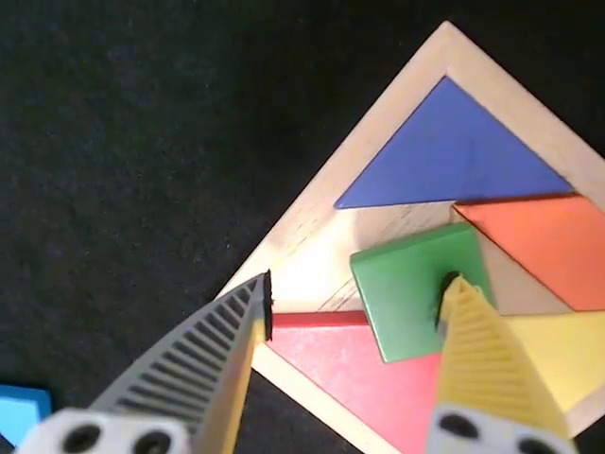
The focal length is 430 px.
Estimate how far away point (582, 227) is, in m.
0.122
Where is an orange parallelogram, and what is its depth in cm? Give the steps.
Location: (539, 241)
Endpoints: (523, 266), (580, 196)
Size in pixels = √((580 − 523)² + (266 − 196)²) = 90 px
True size ≈ 2.5 cm
Depth = focal length × true size ÷ size in pixels = 430 × 2.5 ÷ 90 = 11.9 cm
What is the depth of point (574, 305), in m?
0.128
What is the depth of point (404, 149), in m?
0.124
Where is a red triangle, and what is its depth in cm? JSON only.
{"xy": [350, 369], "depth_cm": 14.2}
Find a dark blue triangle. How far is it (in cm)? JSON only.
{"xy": [454, 151], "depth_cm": 12.2}
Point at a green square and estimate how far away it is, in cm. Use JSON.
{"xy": [416, 288], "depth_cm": 12.7}
